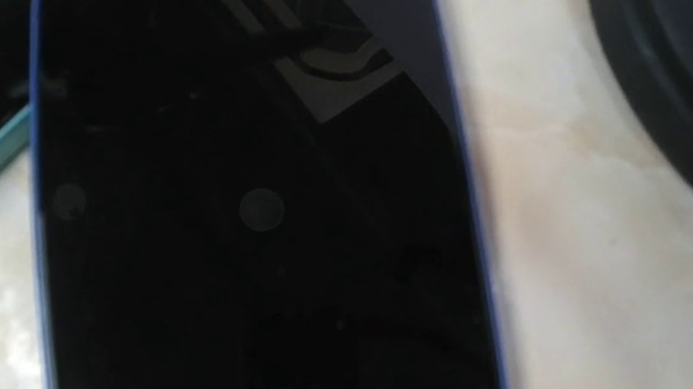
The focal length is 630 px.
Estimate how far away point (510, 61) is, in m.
0.107
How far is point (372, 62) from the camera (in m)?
0.105
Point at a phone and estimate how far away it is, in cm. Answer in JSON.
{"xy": [274, 378], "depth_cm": 9.7}
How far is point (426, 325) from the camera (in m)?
0.098
